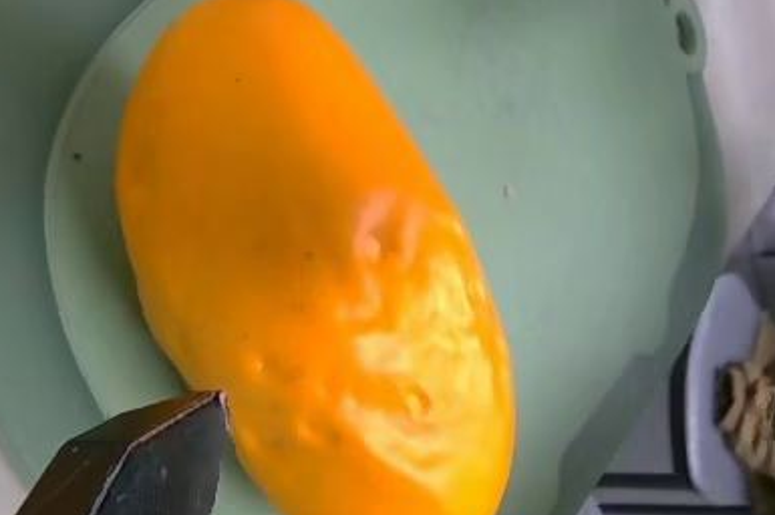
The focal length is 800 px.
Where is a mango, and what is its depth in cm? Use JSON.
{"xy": [315, 276], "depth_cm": 11.8}
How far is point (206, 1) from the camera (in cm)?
12.5
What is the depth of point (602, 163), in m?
0.28
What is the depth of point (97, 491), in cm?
6.9
